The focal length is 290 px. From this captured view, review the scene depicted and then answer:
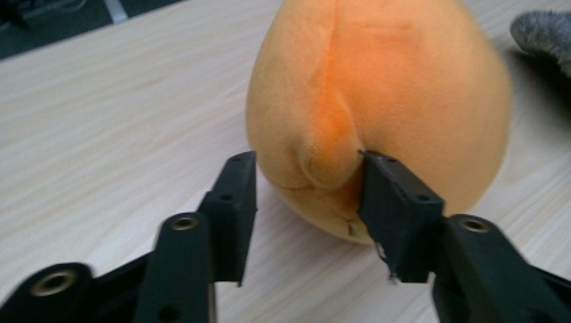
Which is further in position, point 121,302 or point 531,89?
point 531,89

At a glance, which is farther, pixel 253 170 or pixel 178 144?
pixel 178 144

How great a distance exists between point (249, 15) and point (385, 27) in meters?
0.263

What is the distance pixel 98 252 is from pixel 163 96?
0.136m

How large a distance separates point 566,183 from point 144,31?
1.286 feet

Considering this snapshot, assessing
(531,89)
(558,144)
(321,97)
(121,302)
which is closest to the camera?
(121,302)

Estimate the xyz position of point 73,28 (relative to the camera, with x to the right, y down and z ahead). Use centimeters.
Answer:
(-97.4, -61.1, 133.0)

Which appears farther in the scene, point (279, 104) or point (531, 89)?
point (531, 89)

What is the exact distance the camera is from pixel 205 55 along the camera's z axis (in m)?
0.283

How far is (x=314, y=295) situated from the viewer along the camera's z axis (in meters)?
0.164

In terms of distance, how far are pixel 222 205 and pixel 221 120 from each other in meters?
0.171

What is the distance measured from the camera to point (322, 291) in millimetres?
166

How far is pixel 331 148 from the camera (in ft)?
0.318

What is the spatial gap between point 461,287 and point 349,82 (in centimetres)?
8.3

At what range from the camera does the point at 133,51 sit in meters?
0.288

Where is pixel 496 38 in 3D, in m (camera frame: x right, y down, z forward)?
(0.217, -0.127, 0.299)

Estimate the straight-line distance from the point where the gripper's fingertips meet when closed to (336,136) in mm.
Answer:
24

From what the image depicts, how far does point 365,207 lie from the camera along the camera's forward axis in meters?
0.103

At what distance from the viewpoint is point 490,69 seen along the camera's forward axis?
0.126 metres

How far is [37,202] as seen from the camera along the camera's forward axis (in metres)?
0.197

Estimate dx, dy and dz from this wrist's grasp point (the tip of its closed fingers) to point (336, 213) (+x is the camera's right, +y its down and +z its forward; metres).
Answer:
(0.011, 0.014, 0.006)

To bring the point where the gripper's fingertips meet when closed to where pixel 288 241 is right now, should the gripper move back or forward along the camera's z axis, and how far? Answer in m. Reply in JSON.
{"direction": "forward", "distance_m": 0.068}

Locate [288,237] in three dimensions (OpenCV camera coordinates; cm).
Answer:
(0.2, 4.7, 18.3)

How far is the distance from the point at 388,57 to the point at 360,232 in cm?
7.2

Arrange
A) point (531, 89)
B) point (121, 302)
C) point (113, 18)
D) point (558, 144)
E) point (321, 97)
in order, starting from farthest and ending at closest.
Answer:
point (113, 18), point (531, 89), point (558, 144), point (321, 97), point (121, 302)

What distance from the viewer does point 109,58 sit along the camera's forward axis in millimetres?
282

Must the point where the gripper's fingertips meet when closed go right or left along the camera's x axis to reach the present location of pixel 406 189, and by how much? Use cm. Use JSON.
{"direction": "right", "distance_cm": 2.3}
